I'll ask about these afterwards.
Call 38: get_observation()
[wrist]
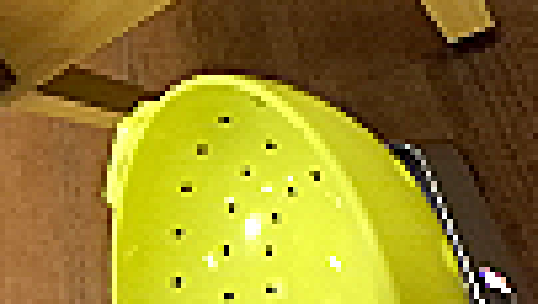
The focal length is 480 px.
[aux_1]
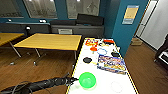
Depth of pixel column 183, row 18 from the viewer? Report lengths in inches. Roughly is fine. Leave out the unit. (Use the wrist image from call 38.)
54
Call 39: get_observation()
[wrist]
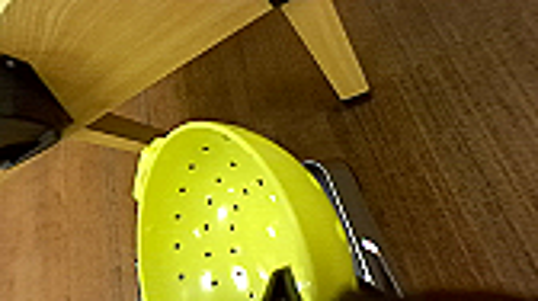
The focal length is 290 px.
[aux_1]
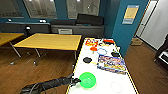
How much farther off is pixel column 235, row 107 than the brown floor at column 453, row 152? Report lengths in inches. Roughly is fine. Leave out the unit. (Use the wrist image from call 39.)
16
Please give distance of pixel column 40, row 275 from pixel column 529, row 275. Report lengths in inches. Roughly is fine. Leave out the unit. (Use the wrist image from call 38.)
59
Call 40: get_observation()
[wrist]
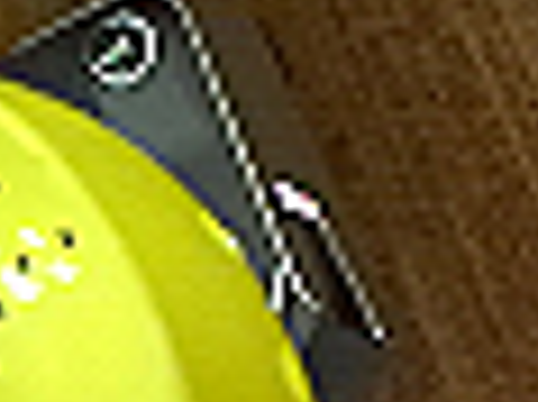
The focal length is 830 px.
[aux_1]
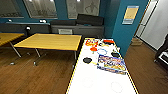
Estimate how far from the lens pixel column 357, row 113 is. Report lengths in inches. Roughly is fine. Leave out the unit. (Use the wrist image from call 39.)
33
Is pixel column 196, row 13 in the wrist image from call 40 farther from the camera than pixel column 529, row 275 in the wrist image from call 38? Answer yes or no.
no
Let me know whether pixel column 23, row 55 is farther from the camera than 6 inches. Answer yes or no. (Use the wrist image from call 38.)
yes
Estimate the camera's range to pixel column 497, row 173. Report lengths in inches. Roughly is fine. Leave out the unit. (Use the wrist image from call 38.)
30
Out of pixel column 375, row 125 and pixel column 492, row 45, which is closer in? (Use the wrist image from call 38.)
pixel column 492, row 45
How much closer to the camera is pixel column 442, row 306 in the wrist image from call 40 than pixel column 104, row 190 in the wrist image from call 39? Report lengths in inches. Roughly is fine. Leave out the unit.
28
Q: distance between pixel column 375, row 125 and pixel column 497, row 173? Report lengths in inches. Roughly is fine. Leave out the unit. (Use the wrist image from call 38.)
10
